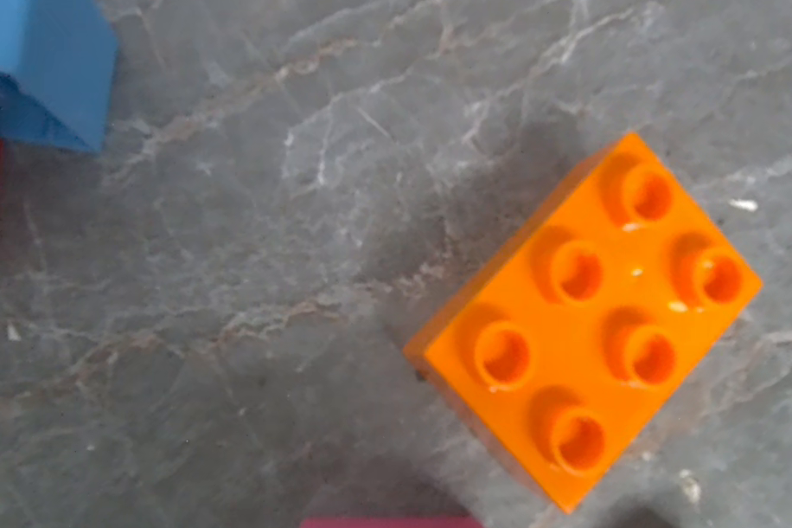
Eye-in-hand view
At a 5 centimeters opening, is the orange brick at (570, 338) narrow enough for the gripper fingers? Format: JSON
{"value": true}

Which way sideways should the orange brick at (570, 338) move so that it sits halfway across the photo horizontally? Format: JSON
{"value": "left"}

